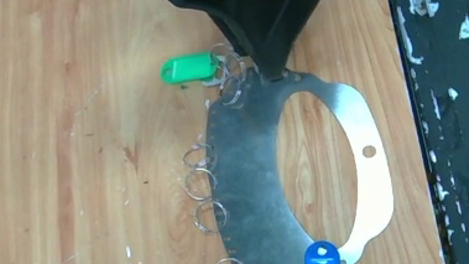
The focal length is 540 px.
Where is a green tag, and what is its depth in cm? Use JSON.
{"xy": [194, 67], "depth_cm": 40.9}
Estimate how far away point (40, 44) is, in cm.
48.1
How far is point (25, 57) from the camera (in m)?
0.485
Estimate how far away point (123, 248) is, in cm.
40.4
